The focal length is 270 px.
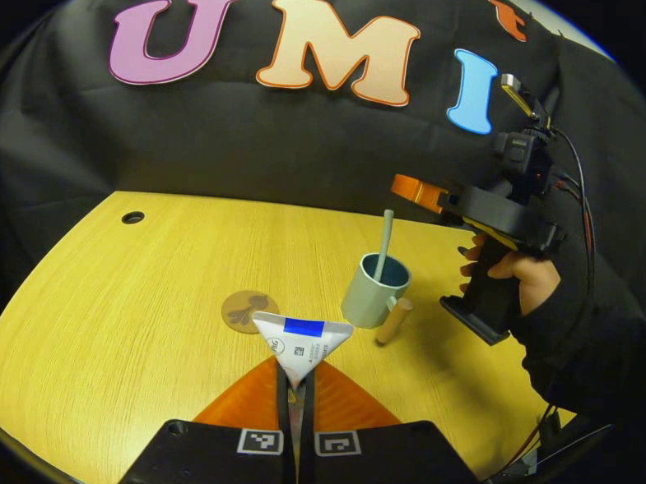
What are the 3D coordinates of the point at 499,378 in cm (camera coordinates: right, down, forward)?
(31.9, 26.2, 32.1)

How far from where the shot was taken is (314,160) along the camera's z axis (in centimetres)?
59.8

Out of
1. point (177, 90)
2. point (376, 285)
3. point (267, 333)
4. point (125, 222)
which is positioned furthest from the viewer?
point (125, 222)

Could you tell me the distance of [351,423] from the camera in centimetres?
7.5

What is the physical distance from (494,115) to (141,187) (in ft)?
3.249

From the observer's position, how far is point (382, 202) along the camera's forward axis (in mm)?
706

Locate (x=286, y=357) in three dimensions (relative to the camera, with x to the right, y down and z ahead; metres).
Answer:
(-0.017, 0.064, 0.117)

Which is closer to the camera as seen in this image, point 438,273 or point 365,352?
point 365,352

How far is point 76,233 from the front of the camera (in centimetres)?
38.2

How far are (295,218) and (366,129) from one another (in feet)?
0.988

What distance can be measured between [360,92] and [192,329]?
1.994 ft

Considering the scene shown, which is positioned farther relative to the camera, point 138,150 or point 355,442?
point 138,150

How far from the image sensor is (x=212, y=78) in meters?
0.413

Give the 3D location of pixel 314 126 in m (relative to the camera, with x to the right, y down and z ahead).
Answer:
(-0.013, -0.296, 0.539)

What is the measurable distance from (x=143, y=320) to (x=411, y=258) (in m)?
0.555

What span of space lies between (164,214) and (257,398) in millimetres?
574

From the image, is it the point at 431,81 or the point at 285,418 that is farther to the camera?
the point at 431,81

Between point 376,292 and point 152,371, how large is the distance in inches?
12.39

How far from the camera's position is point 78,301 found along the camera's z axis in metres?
0.268

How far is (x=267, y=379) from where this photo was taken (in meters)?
0.105

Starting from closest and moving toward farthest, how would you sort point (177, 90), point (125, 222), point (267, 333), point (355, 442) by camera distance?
point (355, 442) < point (267, 333) < point (177, 90) < point (125, 222)

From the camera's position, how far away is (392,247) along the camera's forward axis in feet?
2.011

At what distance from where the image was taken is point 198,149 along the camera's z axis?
0.524 metres
